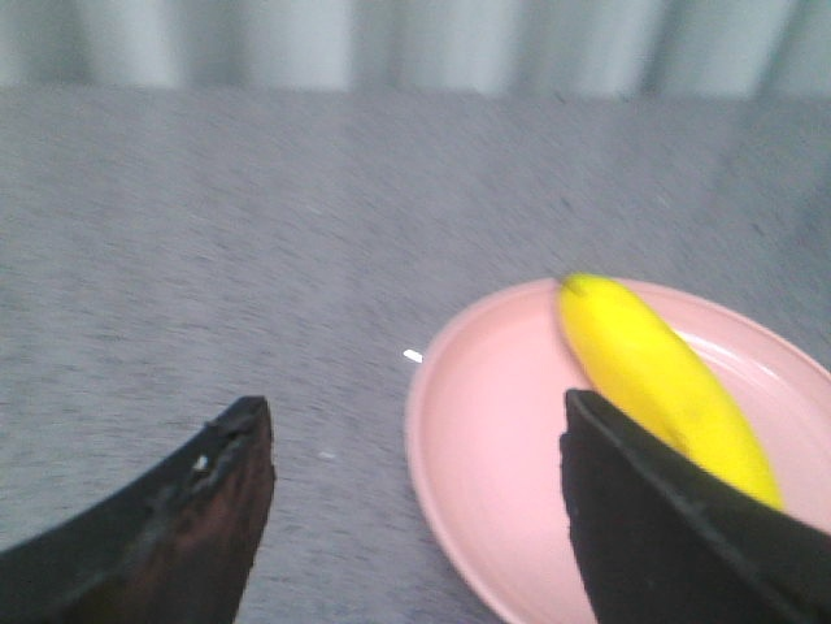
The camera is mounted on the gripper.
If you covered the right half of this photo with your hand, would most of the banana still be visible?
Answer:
no
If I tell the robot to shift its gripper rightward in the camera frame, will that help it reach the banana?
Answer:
yes
